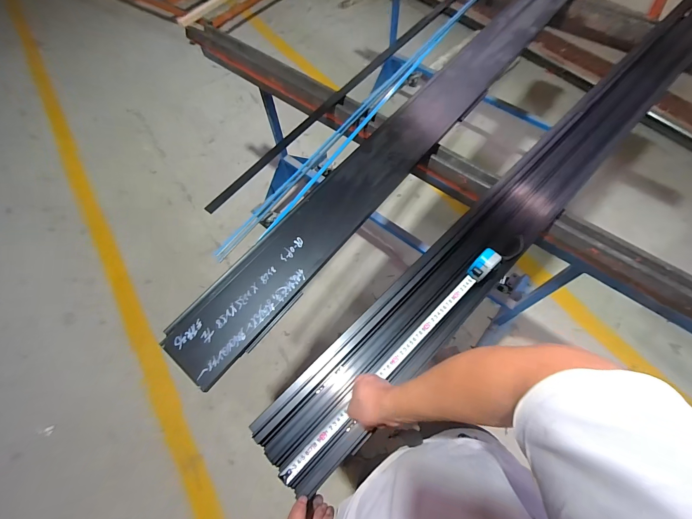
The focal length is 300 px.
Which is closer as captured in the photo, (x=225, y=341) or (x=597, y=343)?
(x=225, y=341)

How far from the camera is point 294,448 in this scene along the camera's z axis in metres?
0.586

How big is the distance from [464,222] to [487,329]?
906mm

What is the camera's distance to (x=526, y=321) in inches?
57.79

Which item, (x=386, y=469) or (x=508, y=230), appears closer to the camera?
(x=386, y=469)

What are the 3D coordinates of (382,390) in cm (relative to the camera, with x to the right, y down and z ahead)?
(5.5, 20.0, 46.7)

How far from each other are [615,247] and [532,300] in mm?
415

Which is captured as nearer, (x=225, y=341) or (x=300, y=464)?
(x=300, y=464)

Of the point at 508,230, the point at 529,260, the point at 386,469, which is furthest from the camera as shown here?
the point at 529,260

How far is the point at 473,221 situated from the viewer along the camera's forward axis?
78.2 cm

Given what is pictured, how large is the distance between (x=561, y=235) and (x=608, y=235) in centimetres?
11.4

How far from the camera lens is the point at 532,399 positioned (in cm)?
25.3

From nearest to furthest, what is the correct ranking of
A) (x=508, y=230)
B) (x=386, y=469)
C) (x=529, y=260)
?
(x=386, y=469) → (x=508, y=230) → (x=529, y=260)

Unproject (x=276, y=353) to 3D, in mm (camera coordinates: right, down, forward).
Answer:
(-347, 467, 1518)

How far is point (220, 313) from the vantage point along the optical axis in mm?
684

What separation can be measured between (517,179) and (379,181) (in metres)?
0.386

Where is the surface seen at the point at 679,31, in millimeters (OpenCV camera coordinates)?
(1213, -828, 1105)

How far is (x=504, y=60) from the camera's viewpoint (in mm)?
1036

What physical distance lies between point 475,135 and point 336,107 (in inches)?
57.83

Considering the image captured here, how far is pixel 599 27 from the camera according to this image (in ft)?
4.098

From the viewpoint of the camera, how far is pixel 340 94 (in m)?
1.049

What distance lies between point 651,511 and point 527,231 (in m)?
0.699

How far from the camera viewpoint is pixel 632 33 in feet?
3.905
